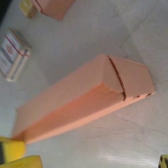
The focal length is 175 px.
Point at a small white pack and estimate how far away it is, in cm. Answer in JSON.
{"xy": [12, 55], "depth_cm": 33.9}
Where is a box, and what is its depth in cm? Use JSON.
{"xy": [86, 97], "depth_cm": 14.0}
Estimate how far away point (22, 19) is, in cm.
34.4
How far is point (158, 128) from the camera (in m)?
0.236
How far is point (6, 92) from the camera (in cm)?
39.1
